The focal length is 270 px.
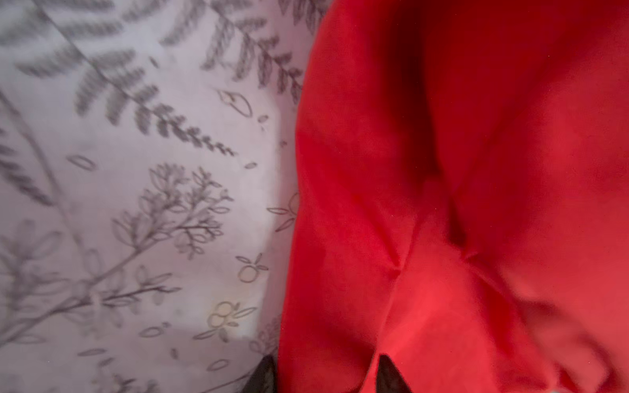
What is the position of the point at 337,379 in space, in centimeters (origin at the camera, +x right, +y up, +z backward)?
(0.8, -6.0, -9.0)

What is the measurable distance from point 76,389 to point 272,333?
5.3 cm

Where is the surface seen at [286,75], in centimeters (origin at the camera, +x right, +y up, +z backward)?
(-0.8, 3.2, -7.9)

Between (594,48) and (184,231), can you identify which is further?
(184,231)

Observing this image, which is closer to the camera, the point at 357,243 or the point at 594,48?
the point at 594,48

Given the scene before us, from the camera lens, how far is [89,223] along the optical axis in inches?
2.68

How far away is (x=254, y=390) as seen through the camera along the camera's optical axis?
7.3cm

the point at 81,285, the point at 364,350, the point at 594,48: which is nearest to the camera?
the point at 594,48

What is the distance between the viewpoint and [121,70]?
6.5 centimetres

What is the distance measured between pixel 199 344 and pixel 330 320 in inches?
1.65

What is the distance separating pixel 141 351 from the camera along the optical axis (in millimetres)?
78

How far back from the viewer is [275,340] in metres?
0.094

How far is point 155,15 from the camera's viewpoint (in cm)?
6.6

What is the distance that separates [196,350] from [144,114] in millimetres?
66

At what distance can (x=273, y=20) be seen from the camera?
0.246 ft

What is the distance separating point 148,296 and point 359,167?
0.070m

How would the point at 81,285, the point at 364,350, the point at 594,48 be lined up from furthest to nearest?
the point at 364,350 → the point at 81,285 → the point at 594,48

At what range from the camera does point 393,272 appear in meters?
0.090

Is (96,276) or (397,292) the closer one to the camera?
(96,276)

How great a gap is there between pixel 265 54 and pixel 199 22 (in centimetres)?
1.6

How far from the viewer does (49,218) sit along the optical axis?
0.065 metres

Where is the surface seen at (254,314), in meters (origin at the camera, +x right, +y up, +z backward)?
(-0.020, -0.037, -0.089)

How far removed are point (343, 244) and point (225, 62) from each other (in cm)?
5.9
